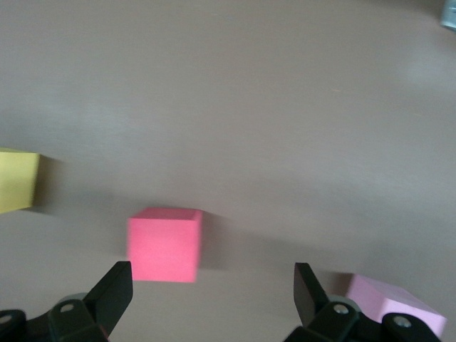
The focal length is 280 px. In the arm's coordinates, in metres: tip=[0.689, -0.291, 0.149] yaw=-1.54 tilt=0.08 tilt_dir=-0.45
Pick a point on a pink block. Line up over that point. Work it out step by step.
Pink block: at (164, 236)
Going straight down, the gripper lands at: (216, 226)
Gap right in the image ≈ -0.048 m
Gap up in the image ≈ 0.002 m
Image right, in the arm's axes = (cos(yaw), sin(yaw)) = (cos(-1.54), sin(-1.54)) = (0.031, -1.000)
Image up, in the arm's axes = (-sin(yaw), cos(yaw)) = (1.000, 0.031)
Move = gap right × image right + gap up × image up = -0.048 × (0.031, -1.000) + 0.002 × (1.000, 0.031) = (0.001, 0.048) m
New position = tip + move = (0.689, -0.291) + (0.001, 0.048) = (0.690, -0.243) m
Distance to move = √(0.001² + 0.048²) = 0.048 m
Already lined up (within 0.02 m)? 0.048 ≥ 0.02, so no
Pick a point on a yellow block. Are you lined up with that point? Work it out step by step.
Yellow block: at (18, 164)
Going straight down, the gripper lands at: (216, 226)
Gap right in the image ≈ -0.202 m
Gap up in the image ≈ 0.073 m
Image right, in the arm's axes = (cos(yaw), sin(yaw)) = (cos(-1.54), sin(-1.54)) = (0.031, -1.000)
Image up, in the arm's axes = (-sin(yaw), cos(yaw)) = (1.000, 0.031)
Move = gap right × image right + gap up × image up = -0.202 × (0.031, -1.000) + 0.073 × (1.000, 0.031) = (0.067, 0.204) m
New position = tip + move = (0.689, -0.291) + (0.067, 0.204) = (0.756, -0.087) m
Distance to move = √(0.067² + 0.204²) = 0.215 m
Lined up (within 0.02 m)? 0.215 ≥ 0.02, so no
